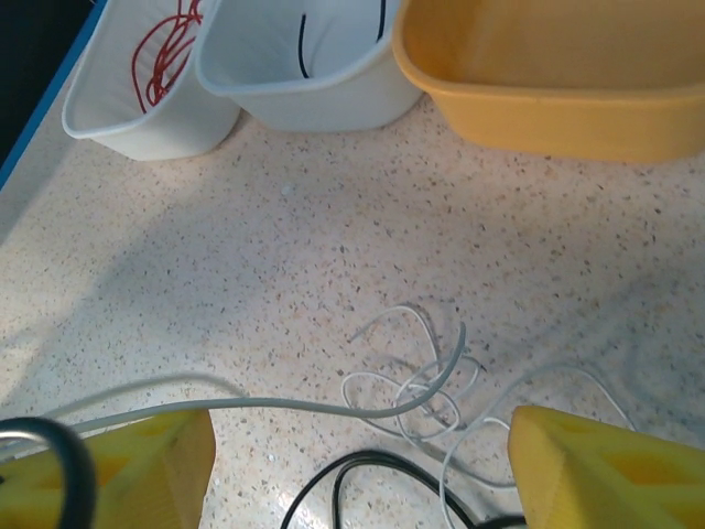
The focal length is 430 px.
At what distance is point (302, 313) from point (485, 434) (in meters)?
0.124

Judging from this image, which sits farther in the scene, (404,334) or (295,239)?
(295,239)

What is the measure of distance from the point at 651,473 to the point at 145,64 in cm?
50.0

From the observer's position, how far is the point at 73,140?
1.613 feet

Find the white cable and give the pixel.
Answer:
(407, 386)

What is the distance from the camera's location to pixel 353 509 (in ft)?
0.694

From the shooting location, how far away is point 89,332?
357 mm

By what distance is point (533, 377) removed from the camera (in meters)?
0.194

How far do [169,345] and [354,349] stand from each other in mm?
150

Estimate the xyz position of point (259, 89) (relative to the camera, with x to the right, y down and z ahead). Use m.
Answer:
(-0.055, -0.104, 0.250)

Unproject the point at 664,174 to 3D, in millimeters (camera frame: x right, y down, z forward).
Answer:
(143, -43, 196)

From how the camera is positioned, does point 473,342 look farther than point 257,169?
No

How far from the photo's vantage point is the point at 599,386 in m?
0.181

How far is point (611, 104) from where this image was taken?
0.497 feet

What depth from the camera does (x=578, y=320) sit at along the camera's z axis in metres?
0.193

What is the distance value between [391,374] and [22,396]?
347mm

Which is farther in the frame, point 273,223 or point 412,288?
point 273,223

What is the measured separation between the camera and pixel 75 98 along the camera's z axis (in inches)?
14.74
